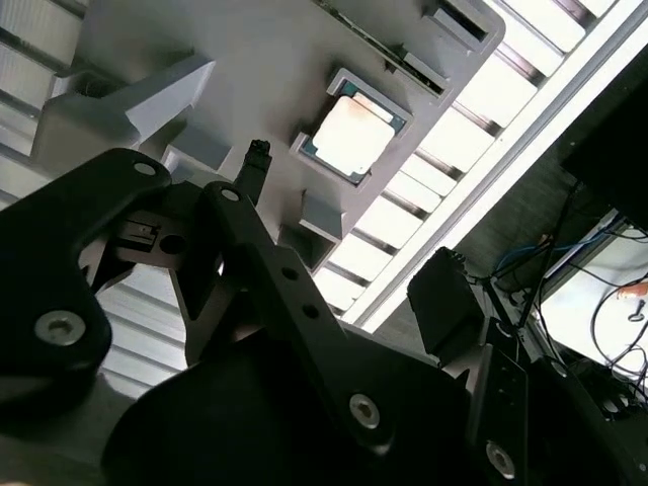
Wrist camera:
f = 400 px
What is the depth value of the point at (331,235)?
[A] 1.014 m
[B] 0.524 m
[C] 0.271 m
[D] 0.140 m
[C] 0.271 m
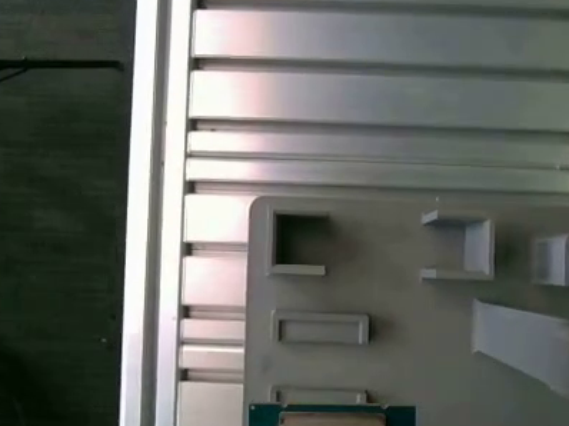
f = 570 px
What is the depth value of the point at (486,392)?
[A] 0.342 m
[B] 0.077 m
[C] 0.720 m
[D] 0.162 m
[A] 0.342 m
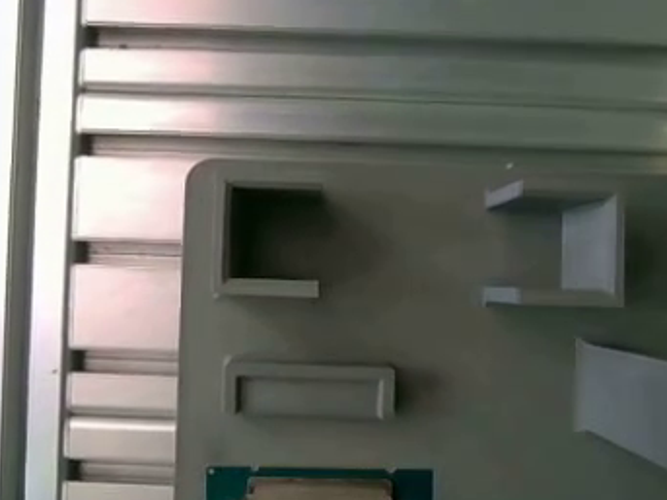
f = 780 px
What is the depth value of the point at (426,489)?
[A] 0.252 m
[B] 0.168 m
[B] 0.168 m
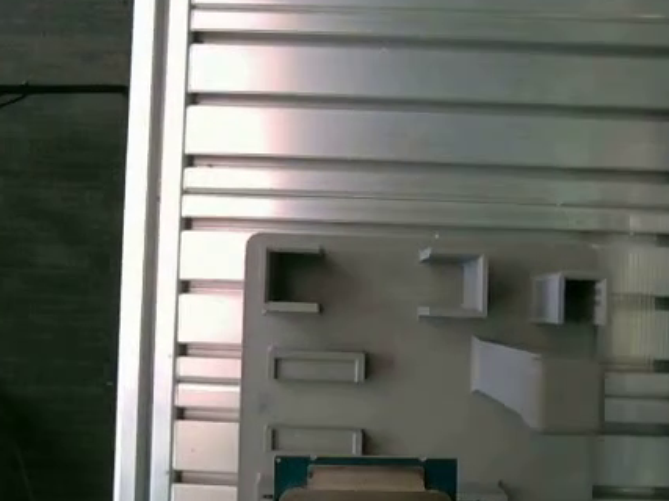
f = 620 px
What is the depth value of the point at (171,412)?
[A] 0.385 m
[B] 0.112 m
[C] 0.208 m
[A] 0.385 m
